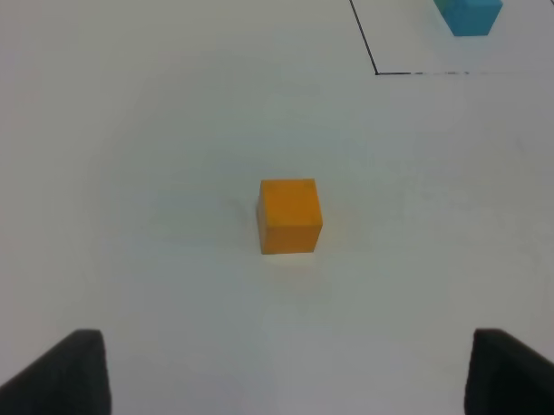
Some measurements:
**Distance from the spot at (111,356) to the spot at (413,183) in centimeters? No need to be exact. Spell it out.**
Twenty-six centimetres

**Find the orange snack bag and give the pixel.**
Not in frame

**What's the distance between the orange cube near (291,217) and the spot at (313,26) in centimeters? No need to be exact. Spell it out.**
Twenty-nine centimetres

